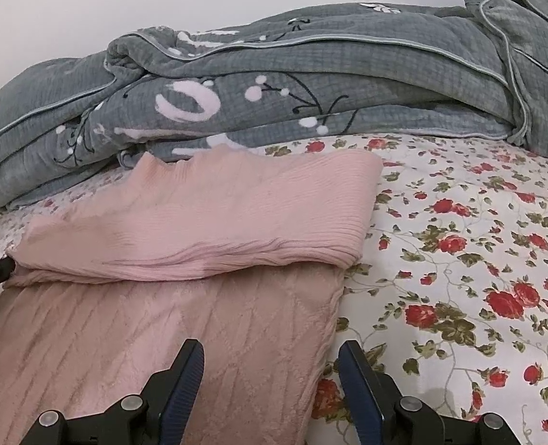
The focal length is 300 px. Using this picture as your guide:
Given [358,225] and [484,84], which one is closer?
[358,225]

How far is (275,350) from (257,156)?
259mm

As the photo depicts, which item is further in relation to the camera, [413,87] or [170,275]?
[413,87]

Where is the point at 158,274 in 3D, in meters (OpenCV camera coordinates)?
(-0.075, 0.032, 0.181)

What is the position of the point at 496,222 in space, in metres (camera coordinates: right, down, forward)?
(0.171, -0.007, 0.181)

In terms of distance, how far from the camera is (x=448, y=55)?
278 millimetres

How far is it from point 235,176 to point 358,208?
6.33 inches

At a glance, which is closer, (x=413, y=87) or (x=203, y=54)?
(x=413, y=87)

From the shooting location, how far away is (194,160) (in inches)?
14.14

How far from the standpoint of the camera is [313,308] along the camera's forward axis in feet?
0.464

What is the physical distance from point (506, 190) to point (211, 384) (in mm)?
291

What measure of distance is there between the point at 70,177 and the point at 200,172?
1.147 ft

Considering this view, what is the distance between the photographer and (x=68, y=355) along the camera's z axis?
140 millimetres

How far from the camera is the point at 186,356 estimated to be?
9.6cm

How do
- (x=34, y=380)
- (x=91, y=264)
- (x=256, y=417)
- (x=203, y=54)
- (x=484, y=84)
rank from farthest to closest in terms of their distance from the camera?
(x=203, y=54) > (x=484, y=84) > (x=91, y=264) > (x=34, y=380) > (x=256, y=417)

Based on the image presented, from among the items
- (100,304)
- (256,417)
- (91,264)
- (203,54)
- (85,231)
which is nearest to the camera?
(256,417)

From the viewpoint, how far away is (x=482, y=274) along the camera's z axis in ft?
0.462

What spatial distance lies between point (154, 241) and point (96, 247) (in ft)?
0.207

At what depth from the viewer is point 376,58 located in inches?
12.10

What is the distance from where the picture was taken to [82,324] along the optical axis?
0.162 meters

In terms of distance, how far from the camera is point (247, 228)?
0.187 m

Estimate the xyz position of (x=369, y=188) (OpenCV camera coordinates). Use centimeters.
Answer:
(6.8, -2.6, 20.5)

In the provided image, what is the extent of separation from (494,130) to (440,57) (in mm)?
129
